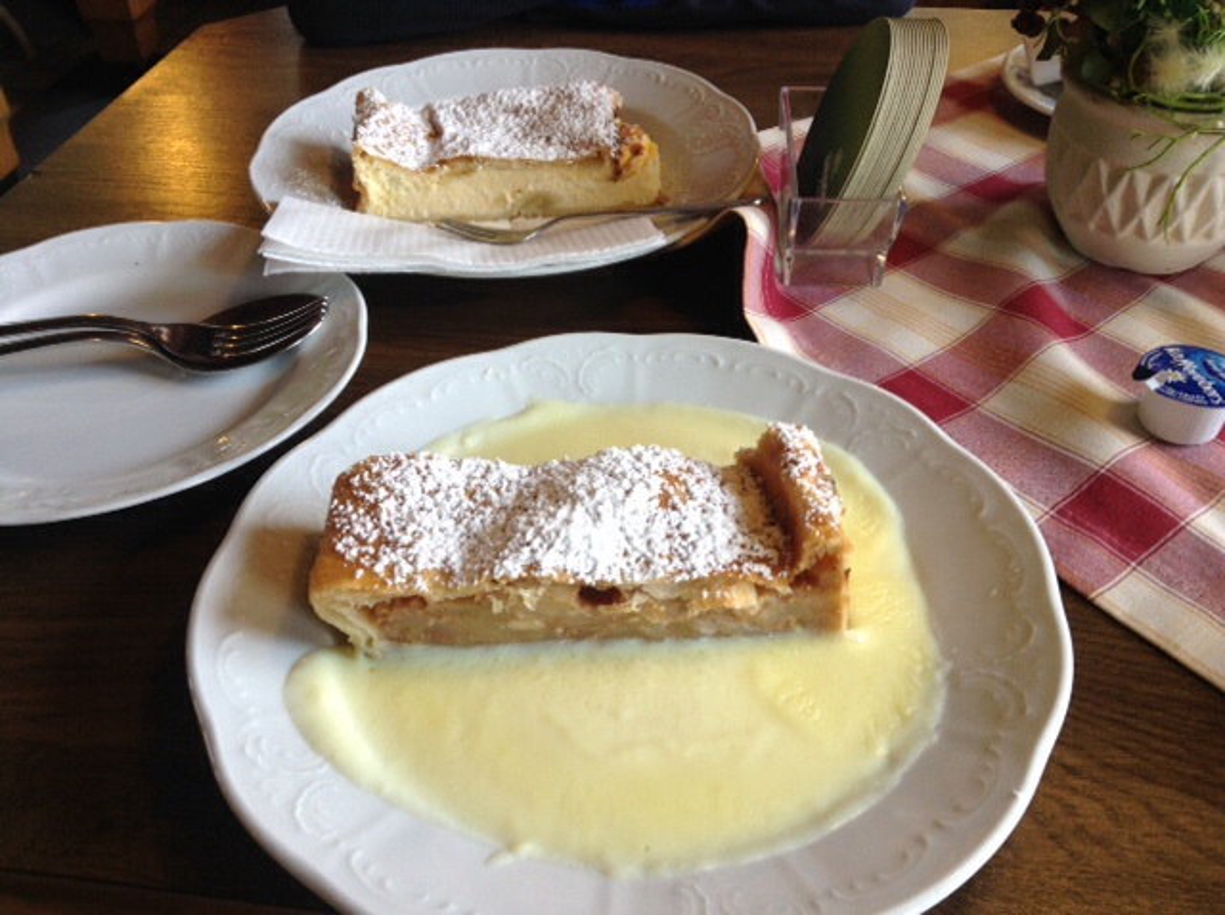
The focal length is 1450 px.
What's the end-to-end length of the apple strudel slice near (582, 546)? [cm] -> 16 centimetres
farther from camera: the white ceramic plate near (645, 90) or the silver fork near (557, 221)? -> the white ceramic plate
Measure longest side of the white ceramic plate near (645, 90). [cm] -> 23 centimetres
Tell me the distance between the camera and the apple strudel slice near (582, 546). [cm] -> 44 centimetres
